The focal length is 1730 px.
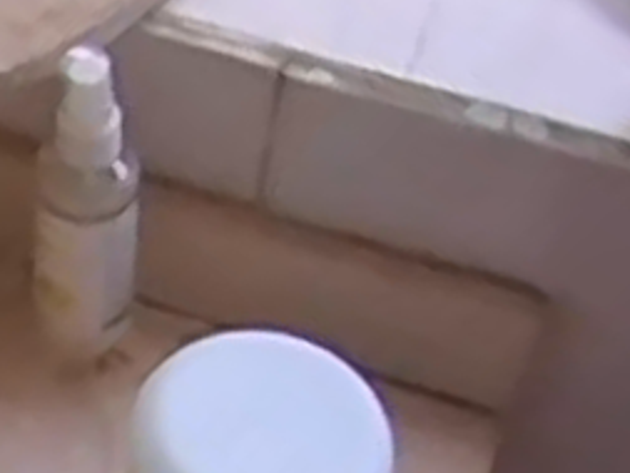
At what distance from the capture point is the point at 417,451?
2.181ft

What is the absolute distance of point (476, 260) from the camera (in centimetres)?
64.4

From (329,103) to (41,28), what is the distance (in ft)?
0.345

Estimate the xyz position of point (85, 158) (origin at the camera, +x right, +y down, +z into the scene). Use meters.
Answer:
(-0.080, -0.027, 0.601)

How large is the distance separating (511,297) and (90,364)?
0.532ft

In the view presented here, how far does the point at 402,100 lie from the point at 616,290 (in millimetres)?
108

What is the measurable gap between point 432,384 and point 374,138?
114 mm

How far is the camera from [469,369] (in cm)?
67.4

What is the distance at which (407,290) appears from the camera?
65.9 cm

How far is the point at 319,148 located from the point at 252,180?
0.035 meters

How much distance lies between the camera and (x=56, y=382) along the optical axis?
2.200 ft

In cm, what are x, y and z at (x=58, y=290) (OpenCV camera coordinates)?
(-9.5, 2.0, 64.1)

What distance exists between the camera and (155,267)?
2.217 ft

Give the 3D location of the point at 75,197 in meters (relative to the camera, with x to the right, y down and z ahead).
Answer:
(-0.084, -0.014, 0.606)

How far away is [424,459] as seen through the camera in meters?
0.663

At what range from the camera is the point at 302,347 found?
614 millimetres

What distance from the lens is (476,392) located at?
0.679 meters
